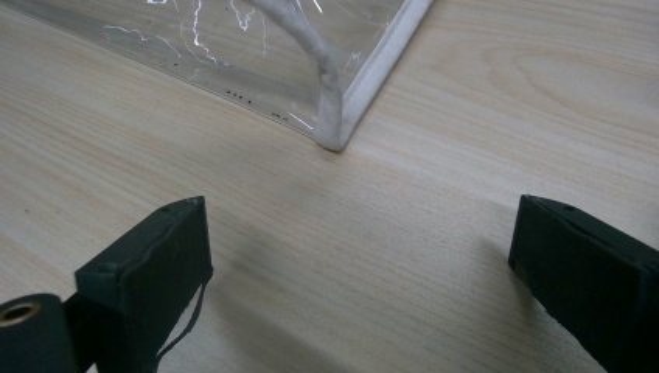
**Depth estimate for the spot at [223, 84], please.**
145 millimetres

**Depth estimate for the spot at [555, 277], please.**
74 millimetres

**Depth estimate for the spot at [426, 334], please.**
93 millimetres

